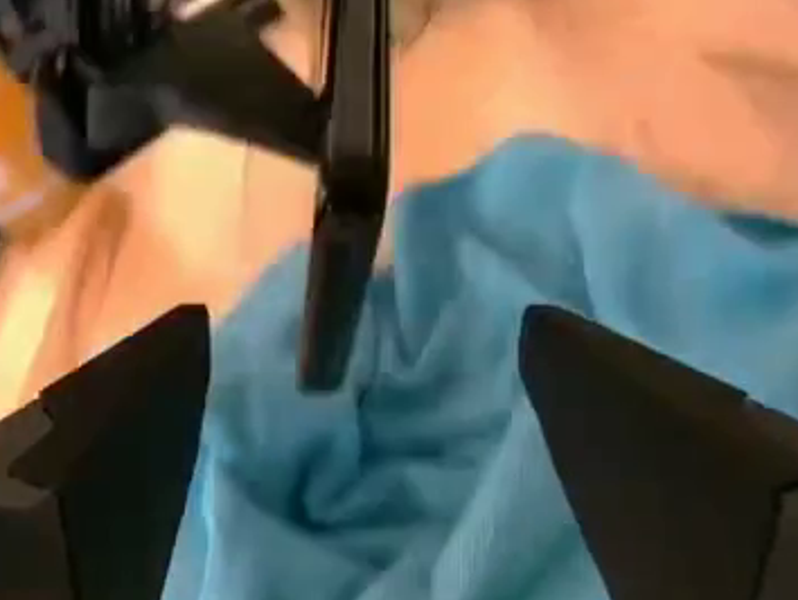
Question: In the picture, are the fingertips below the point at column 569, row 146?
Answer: Yes.

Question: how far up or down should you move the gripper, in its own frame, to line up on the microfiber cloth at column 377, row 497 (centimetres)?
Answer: Down: 11.8 cm.

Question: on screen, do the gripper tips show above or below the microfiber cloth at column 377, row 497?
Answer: Above.

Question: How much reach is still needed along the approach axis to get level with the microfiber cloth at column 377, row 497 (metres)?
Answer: ~0.098 m.

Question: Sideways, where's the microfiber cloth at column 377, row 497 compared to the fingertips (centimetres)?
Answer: Right: 1.5 cm.

